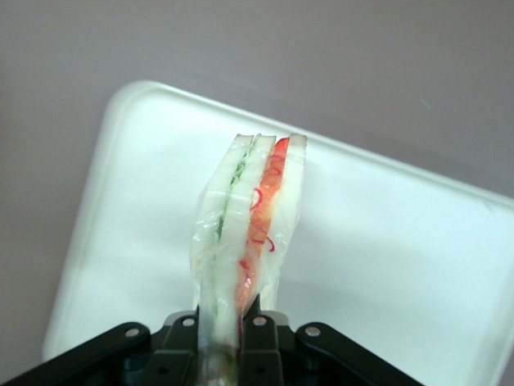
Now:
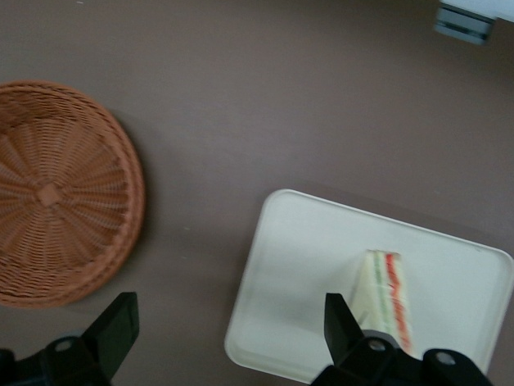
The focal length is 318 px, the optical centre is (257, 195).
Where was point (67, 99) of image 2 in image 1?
out of view
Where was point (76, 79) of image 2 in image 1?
out of view
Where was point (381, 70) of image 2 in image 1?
out of view
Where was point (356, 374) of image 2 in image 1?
on the gripper
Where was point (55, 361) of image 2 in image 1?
on the gripper
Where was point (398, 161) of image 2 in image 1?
[354, 44]
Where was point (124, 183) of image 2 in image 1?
out of view
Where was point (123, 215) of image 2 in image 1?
out of view
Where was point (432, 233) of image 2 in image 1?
[408, 176]
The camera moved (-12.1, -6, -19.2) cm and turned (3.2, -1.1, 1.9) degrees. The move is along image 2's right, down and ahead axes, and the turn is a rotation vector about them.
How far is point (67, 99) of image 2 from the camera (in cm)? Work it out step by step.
Match in image 1: out of view, so can't triangulate
Estimated depth ≈ 40.4 cm
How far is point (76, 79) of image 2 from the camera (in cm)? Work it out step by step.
Match in image 1: out of view, so can't triangulate
Estimated depth ≈ 44.9 cm
